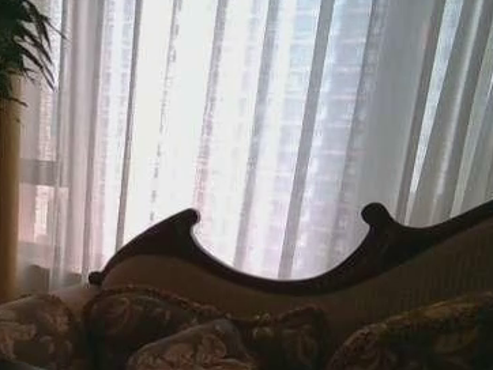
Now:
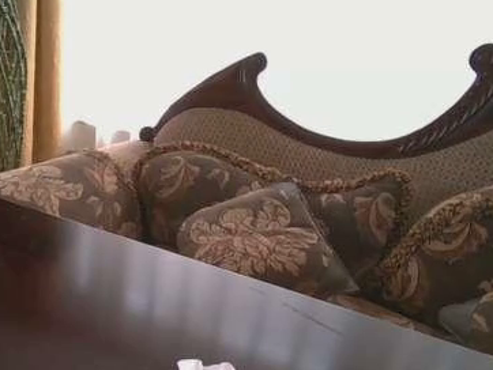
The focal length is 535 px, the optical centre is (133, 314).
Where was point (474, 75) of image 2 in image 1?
[368, 227]
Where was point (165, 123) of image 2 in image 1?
[111, 268]
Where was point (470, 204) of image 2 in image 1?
[378, 333]
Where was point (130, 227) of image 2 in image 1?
[80, 363]
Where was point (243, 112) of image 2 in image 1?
[180, 258]
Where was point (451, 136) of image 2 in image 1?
[357, 276]
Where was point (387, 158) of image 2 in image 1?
[306, 295]
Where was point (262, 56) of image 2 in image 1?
[193, 211]
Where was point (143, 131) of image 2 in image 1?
[92, 275]
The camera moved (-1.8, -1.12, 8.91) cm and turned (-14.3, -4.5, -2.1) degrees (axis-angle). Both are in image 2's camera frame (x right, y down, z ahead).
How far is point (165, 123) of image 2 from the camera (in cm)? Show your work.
Match in image 1: (111, 268)
Lens distortion: small
With the camera's turn undone = (111, 268) rotated by (14.3, 4.5, 2.1) degrees = (158, 127)
Parallax in x = 158 - 165 = -7 px, too small to triangulate
Depth ~ 165.7 cm
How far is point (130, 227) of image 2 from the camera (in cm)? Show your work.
Match in image 1: (80, 363)
Lens distortion: small
With the camera's turn undone = (80, 363) rotated by (14.3, 4.5, 2.1) degrees = (123, 227)
Parallax in x = 123 - 130 = -7 px, too small to triangulate
Depth ~ 146.0 cm
